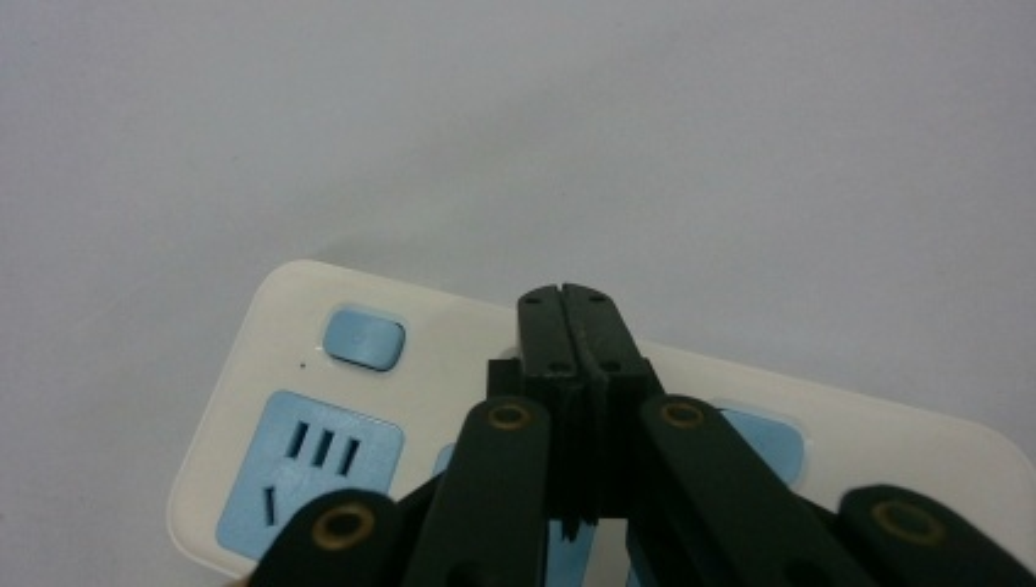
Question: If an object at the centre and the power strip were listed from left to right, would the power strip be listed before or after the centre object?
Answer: before

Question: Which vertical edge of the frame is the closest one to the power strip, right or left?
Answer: left

